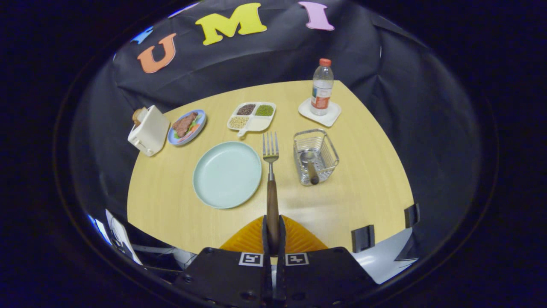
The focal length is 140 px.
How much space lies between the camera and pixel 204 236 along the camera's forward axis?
0.862 feet

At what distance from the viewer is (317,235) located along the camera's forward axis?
0.25 meters

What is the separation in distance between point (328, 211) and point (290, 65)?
796mm

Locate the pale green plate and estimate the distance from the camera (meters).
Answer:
(226, 174), 0.360 meters

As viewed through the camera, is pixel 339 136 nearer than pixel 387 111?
Yes

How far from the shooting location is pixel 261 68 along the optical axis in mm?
602

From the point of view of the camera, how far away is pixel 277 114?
0.48 m

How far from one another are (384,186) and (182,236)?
59.4 cm

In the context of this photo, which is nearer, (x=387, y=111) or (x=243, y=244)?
(x=243, y=244)

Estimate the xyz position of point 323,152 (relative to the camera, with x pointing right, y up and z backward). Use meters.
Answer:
(0.111, 0.012, -0.323)

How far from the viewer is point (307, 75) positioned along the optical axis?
66.5 cm

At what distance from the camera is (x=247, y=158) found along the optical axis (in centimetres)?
37.9

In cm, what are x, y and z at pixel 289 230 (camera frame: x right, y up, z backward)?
(1.0, -7.3, -10.3)

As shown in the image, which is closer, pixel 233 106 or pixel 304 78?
pixel 233 106

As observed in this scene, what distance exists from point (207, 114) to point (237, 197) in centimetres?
45.9

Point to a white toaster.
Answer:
(148,130)

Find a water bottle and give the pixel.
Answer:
(322,87)

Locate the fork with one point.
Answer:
(270, 171)

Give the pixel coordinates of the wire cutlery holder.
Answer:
(319, 156)

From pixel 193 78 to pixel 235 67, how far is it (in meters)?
0.27

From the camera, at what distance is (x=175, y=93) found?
0.61 m

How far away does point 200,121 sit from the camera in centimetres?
50.2
